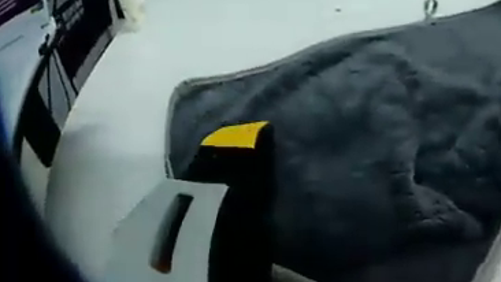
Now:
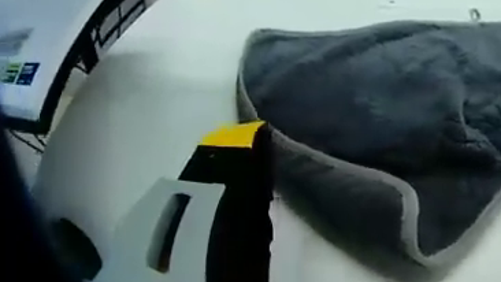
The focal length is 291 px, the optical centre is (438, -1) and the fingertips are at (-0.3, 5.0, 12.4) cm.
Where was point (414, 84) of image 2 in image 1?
[355, 128]
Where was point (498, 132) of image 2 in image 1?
[466, 187]
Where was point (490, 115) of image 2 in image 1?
[453, 166]
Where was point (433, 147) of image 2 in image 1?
[381, 231]
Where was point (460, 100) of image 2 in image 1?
[412, 150]
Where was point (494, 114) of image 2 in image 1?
[458, 163]
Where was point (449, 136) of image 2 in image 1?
[400, 214]
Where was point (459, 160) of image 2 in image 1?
[420, 238]
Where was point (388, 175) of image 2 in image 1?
out of view
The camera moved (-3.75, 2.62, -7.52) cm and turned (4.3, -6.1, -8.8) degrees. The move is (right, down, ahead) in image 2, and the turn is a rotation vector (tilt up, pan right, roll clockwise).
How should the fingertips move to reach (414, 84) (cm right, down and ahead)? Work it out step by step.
Match in image 1: (355, 128)
Lens distortion: too large to triangulate
Depth by eye ≈ 29.5 cm
Right of the camera ≈ -2.6 cm
Down from the camera ≈ 8.9 cm
Offset = (right, down, depth) - fingertips = (-2.6, 8.9, 29.5) - (-0.3, 5.0, 12.4) = (-2.3, 3.9, 17.1) cm
Between the fingers? no
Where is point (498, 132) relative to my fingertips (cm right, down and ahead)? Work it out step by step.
Match in image 1: (466, 187)
Lens distortion: too large to triangulate
Depth by eye ≈ 22.3 cm
Right of the camera ≈ 5.1 cm
Down from the camera ≈ 11.2 cm
Offset = (right, down, depth) - fingertips = (5.1, 11.2, 22.3) - (-0.3, 5.0, 12.4) = (5.4, 6.2, 9.9) cm
Between the fingers? no
